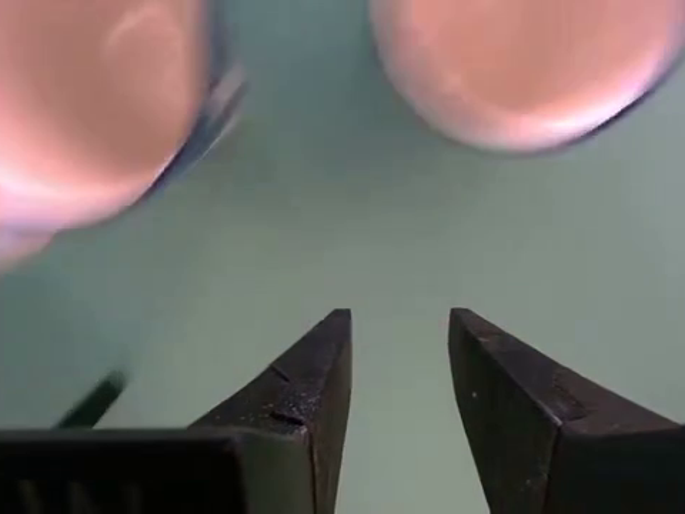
How far does the surface at (256,317) lie from the point of view of this shot? Say it as you would aloud. Twenty-six centimetres.
Camera-to-surface at (57,376) range? Say it as you would aloud. Twenty-seven centimetres.
Which is closer: the surface at (471,386), the surface at (290,136)? The surface at (471,386).
In this picture, how far from the camera is the surface at (611,271)? Say it as you would aloud. Twenty-five centimetres.
which of the surface at (337,401) and the surface at (367,430) does the camera see from farther away The surface at (367,430).
Estimate how far the surface at (337,401) lies from the surface at (256,317) in the physical scene. Say it as you would aloud. Nineteen centimetres.
What is the Euclidean distance between the surface at (290,136) and the surface at (367,430)? Say it as you would aloud. Eighteen centimetres.
